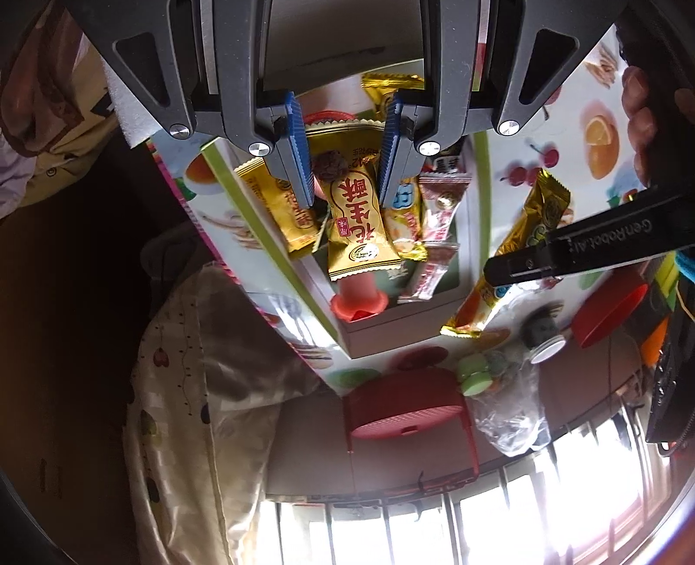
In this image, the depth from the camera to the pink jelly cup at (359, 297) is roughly 8.1 inches.
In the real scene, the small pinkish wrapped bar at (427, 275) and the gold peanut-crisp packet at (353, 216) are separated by 4.8 inches, point to point.
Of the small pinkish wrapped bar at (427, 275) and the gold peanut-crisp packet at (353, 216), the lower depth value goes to the gold peanut-crisp packet.
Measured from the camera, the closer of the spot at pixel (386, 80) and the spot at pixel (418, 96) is the spot at pixel (418, 96).
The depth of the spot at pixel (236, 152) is 5.6 inches.
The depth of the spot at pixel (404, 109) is 2.5 inches.
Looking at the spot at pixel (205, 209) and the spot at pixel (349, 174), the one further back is the spot at pixel (205, 209).
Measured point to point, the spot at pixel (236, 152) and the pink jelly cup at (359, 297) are 5.4 inches apart.
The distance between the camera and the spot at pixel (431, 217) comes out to 6.7 inches.
